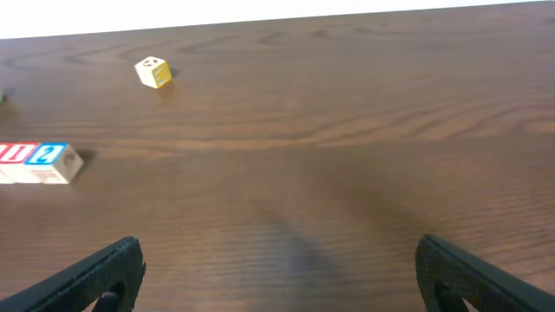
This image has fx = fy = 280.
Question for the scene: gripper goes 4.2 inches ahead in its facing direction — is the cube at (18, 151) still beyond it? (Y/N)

Y.

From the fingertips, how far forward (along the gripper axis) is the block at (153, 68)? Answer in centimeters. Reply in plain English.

For the fingertips to be even with the block at (153, 68), the arm must advance 31.5 centimeters.

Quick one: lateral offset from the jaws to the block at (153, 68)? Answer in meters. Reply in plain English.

In the left-right direction, the block at (153, 68) is displaced from the claw by 0.165 meters left.

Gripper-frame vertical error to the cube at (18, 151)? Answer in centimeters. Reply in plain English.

The TCP, moving up or down in the tool frame to center on the cube at (18, 151), needs to go 4.0 centimeters down.

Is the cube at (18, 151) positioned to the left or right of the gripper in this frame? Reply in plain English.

Relative to my fingers, the cube at (18, 151) is on my left.

